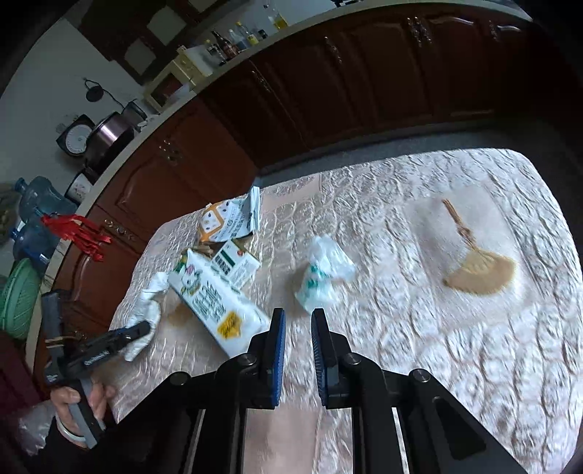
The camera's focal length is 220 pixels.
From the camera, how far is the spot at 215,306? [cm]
20.3cm
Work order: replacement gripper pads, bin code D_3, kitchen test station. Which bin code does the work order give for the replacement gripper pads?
The work order gives the bin code D_3.
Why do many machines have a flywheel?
A flywheel stores rotational energy and helps keep the machine's speed steady.
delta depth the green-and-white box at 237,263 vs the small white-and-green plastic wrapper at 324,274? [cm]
5.5cm
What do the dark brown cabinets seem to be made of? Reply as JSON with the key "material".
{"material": "wood"}
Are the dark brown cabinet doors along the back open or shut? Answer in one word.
Shut
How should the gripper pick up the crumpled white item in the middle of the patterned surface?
Pinch it lightly near its middle and lift it slowly, since it looks light and soft.
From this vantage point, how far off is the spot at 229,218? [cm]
33.5cm
